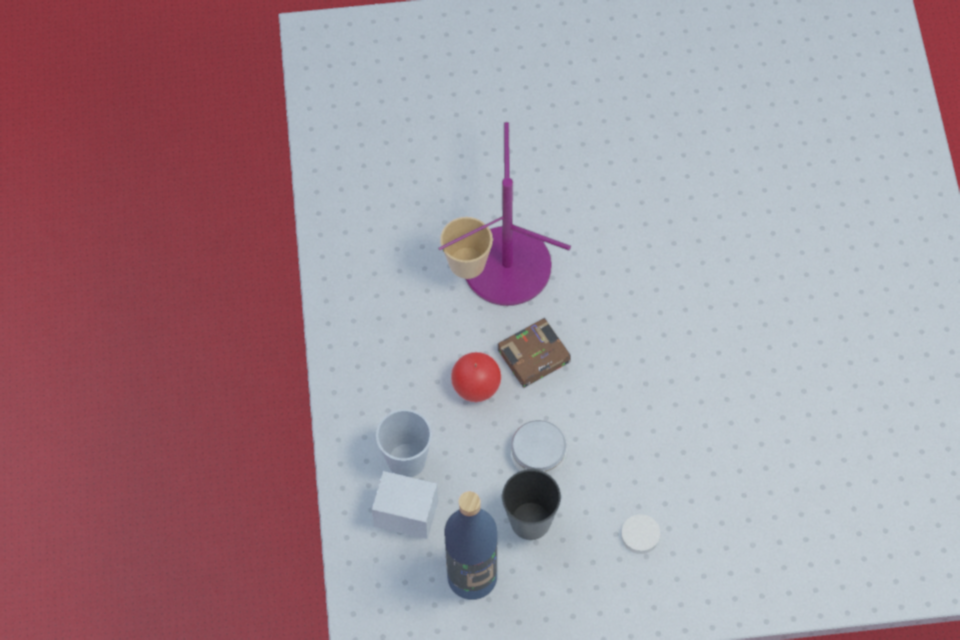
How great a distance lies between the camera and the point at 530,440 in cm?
326.5

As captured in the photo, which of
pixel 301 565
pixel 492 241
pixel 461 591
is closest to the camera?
pixel 461 591

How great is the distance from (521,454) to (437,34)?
2.643 ft

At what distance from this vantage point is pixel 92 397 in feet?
14.361

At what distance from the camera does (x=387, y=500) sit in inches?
125.31

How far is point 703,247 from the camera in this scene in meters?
3.452

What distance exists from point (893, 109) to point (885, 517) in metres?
0.733

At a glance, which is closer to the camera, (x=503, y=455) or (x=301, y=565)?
(x=503, y=455)

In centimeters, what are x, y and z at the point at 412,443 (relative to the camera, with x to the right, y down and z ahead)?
(-10.4, 19.1, 329.4)

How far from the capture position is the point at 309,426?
170.99 inches

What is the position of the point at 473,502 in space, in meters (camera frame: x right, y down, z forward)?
(-0.009, 0.251, 2.935)

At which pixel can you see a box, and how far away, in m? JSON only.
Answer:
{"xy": [534, 352], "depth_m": 3.339}

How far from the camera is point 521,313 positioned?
3.402m

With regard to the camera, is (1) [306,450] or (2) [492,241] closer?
(2) [492,241]

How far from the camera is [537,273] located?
3.418m

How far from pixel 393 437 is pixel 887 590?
778mm

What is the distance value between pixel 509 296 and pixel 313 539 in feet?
3.377

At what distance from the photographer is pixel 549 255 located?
3.434m
